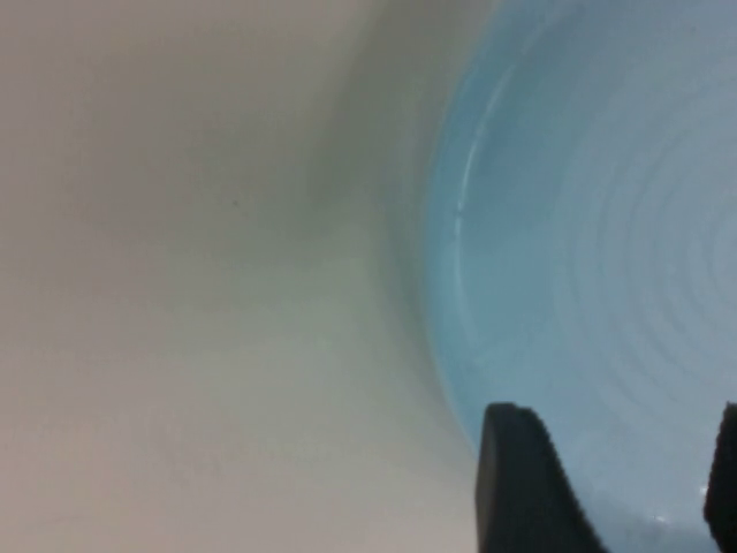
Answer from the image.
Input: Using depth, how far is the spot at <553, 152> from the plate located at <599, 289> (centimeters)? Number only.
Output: 3.9
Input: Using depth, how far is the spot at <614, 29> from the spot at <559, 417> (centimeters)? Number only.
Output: 10.4
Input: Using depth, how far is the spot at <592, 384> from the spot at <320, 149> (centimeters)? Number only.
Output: 9.7
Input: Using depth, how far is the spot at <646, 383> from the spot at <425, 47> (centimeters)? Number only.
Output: 10.8
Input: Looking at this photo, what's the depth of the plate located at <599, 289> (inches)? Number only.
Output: 7.5
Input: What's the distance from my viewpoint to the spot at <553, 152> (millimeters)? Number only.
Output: 186
